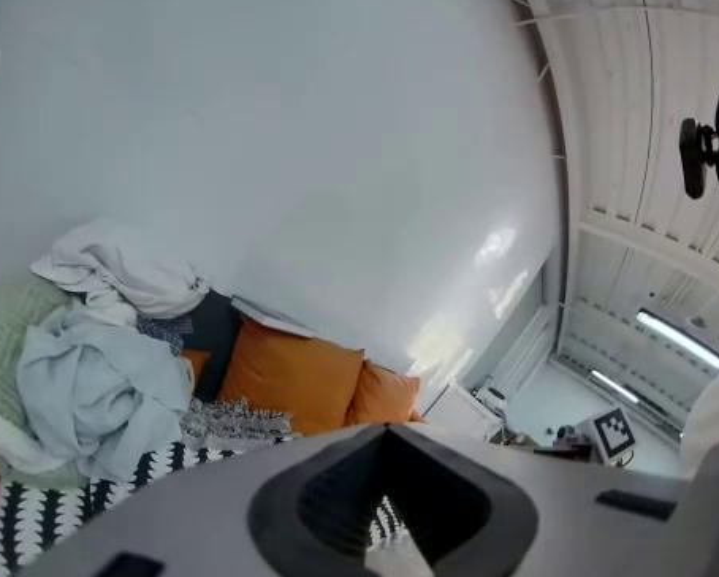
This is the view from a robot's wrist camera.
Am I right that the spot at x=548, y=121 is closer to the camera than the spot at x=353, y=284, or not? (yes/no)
no
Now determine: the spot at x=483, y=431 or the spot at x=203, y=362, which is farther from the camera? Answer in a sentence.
It's the spot at x=483, y=431.
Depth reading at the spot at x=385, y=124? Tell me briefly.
Depth: 728mm.
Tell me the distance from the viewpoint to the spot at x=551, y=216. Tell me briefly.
Around 1692mm.
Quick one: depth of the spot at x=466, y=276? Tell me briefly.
Estimated at 1320mm.
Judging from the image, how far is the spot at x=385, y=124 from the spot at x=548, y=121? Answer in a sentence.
I get 1408mm.
